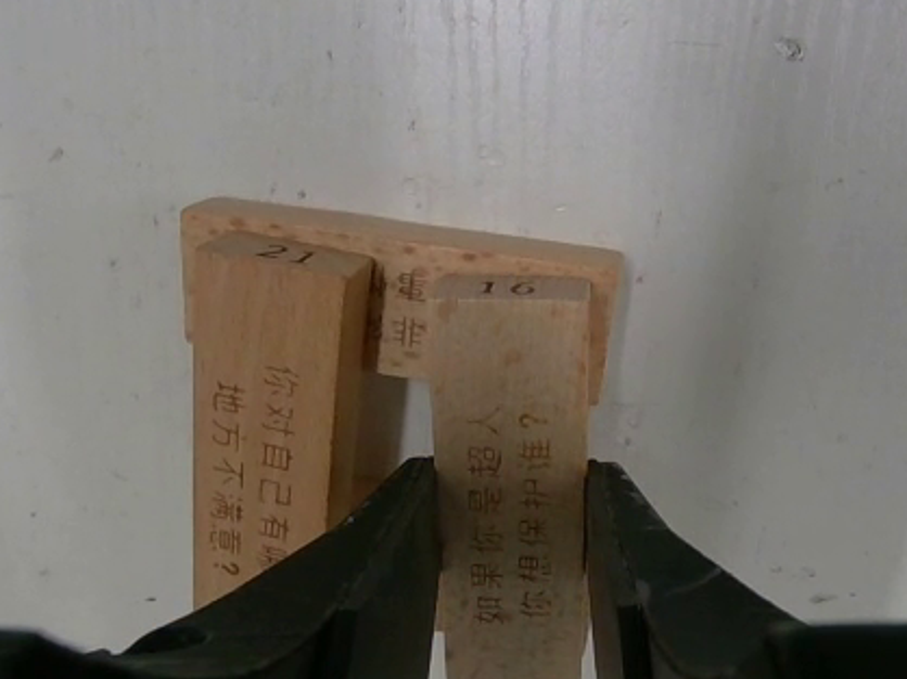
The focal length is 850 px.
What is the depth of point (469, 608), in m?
0.15
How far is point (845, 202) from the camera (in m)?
0.14
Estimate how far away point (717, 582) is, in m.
0.09
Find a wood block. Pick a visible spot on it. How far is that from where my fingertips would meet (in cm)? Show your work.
Where the fingertips would meet: pixel (510, 480), depth ~ 14.9 cm
Wood block: pixel (280, 304), depth ~ 13.0 cm
Forward = object depth - fingertip depth = 13.0 - 14.9 = -1.9 cm
Right of the fingertips ~ -3.5 cm
Down from the fingertips ~ -2.9 cm
Distance = sqrt(forward**2 + right**2 + down**2) = sqrt((-1.9)**2 + (-3.5)**2 + (-2.9)**2) = 4.9 cm
